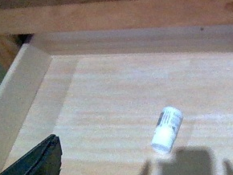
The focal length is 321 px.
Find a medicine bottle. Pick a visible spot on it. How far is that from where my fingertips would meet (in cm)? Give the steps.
Where the fingertips would meet: pixel (188, 147), depth ≈ 10.0 cm
Medicine bottle: pixel (165, 128), depth ≈ 42.9 cm
Ahead = object depth - fingertip depth = 42.9 - 10.0 = 32.9 cm
Right of the fingertips ≈ -0.4 cm
Down from the fingertips ≈ 4.8 cm
Total distance = √(ahead² + right² + down²) = √(32.9² + (-0.4)² + 4.8²) = 33.3 cm
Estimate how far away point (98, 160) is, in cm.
43.5
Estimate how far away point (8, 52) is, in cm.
49.5
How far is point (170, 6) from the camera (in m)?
0.383
